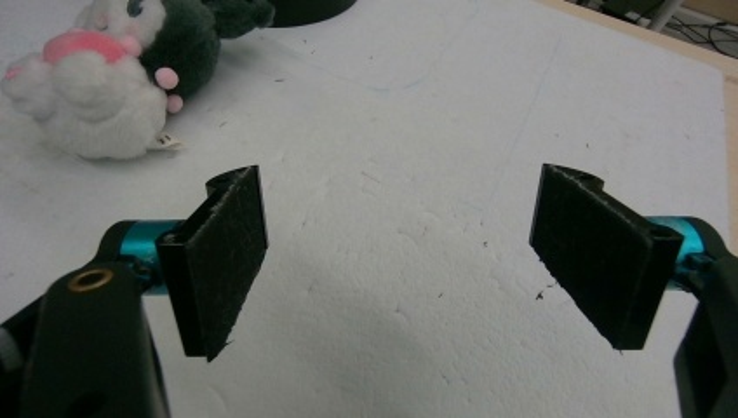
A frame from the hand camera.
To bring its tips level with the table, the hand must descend 57 millimetres.
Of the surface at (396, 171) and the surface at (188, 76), the surface at (188, 76) is higher.
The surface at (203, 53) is 31 millimetres above the table.
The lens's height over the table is 150 millimetres.
